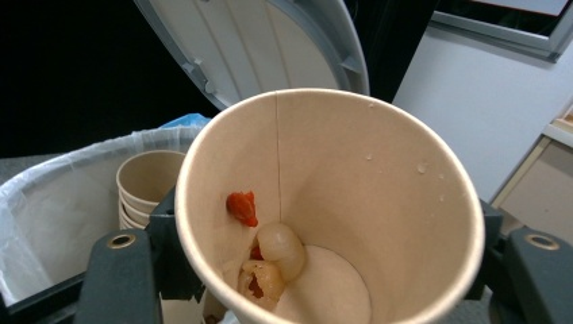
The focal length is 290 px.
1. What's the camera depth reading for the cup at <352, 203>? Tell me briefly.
About 128 mm.
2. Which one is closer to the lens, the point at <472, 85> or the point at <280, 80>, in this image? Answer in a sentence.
The point at <280, 80> is the nearer one.
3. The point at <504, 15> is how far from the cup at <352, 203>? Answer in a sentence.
It's about 1464 mm.
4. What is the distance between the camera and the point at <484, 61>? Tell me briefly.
Approximately 1246 mm.
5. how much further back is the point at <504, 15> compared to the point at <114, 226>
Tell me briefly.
Looks like 881 mm.
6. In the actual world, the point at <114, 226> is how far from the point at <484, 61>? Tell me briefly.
Around 1485 mm, point to point.
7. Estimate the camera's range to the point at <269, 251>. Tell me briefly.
120 mm from the camera.
